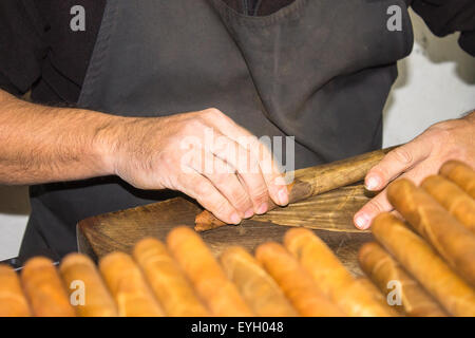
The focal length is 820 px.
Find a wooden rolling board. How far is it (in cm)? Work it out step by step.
Location: (242, 235)
Opposite edges: (77, 230), (371, 235)
Apparent size = √((371 - 77)² + (235 - 230)²) = 294 px
Real size ≈ 25.3 cm
Depth = focal length × real size / apparent size = 820 × 25.3 / 294 = 70.6 cm
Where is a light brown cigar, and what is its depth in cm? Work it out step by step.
Location: (315, 183)
Opposite edges: (194, 227), (393, 147)
Apparent size = √((393 - 194)² + (227 - 147)²) = 214 px
Real size ≈ 19.1 cm
Depth = focal length × real size / apparent size = 820 × 19.1 / 214 = 73.2 cm
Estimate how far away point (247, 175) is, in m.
0.69
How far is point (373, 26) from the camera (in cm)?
84.8
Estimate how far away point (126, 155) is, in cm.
72.6
